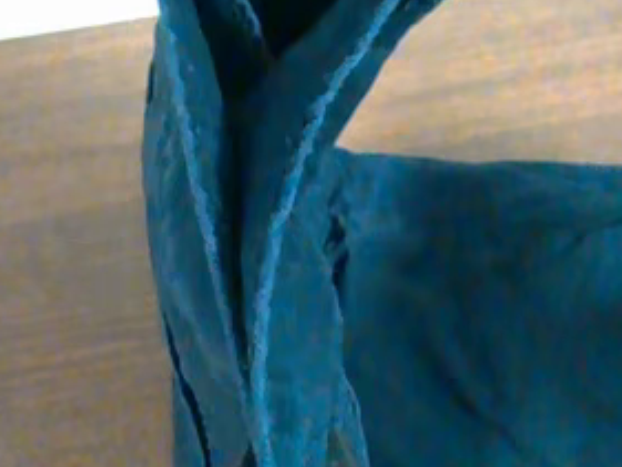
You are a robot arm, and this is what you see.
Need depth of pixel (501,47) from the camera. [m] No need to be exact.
0.46 m or so.
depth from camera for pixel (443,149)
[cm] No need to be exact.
The depth is 42 cm.
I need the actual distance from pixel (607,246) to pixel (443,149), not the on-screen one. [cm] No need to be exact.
Close to 11 cm.
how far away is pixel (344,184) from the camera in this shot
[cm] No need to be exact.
39 cm from the camera.
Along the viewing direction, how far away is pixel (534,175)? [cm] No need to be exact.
40 cm, roughly.
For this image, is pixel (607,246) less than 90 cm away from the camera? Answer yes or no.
yes
